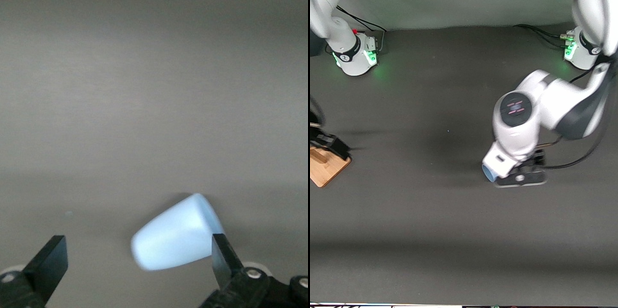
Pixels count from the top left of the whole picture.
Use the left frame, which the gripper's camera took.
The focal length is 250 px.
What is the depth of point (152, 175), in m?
0.366
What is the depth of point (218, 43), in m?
0.338
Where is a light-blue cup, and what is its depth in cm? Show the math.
Position in the image: (176, 240)
Opposite edges: (162, 213), (189, 262)
Apparent size = √((189 - 162)² + (262 - 213)²) = 56 px
Actual size ≈ 7.3 cm
Distance from the camera = focal length · actual size / apparent size = 250 · 7.3 / 56 = 32.6 cm
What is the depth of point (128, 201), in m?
0.375
